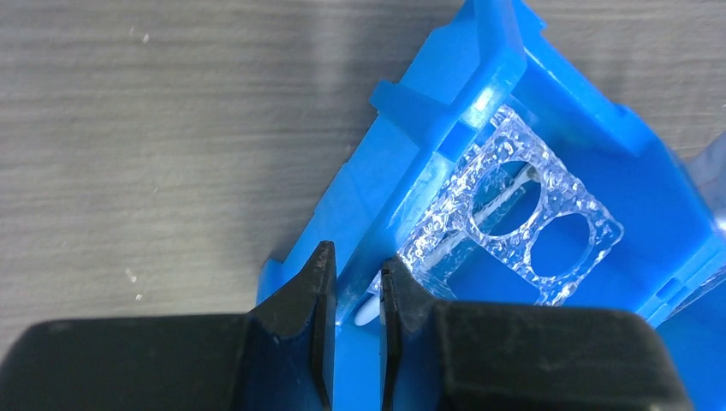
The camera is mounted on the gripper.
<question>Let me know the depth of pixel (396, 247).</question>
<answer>12.8 cm</answer>
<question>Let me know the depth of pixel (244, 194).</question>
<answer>22.9 cm</answer>
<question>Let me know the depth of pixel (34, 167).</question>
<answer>19.8 cm</answer>
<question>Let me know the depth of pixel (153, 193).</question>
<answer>21.7 cm</answer>
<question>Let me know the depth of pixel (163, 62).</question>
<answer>18.9 cm</answer>
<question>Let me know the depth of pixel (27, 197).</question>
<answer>20.4 cm</answer>
